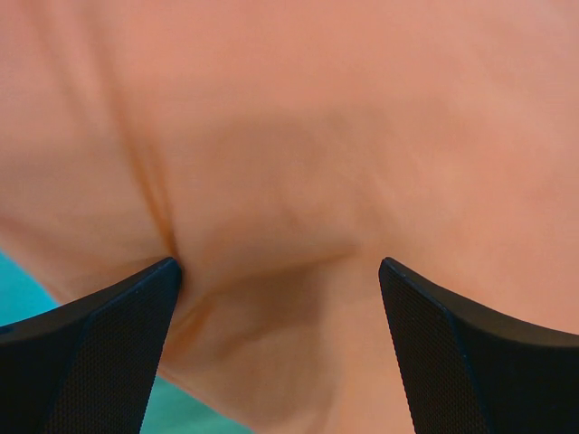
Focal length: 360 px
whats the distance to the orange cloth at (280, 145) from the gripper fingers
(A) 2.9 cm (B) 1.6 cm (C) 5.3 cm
(C)
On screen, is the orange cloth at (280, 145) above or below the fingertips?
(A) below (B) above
(B)
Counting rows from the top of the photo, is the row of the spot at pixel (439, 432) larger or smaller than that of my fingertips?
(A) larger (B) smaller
(A)
